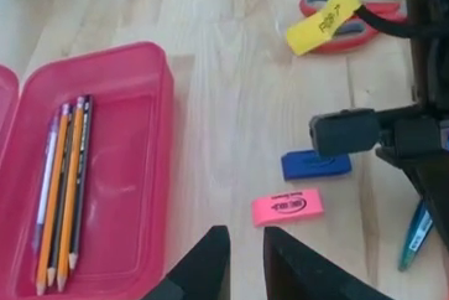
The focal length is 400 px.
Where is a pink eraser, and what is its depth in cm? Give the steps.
Pixel: (295, 205)
Edge pixels: (253, 213), (320, 200)
Size in pixels = √((320 − 253)² + (213 − 200)²) = 68 px
Real size ≈ 4.8 cm
Distance = focal length × real size / size in pixels = 400 × 4.8 / 68 = 28.2 cm
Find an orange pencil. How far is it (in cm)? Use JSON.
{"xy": [41, 278], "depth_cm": 29.1}
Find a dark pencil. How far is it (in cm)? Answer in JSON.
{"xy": [88, 98], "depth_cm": 37.4}
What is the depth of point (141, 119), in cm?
36.0
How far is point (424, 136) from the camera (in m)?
0.22
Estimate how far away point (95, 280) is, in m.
0.29
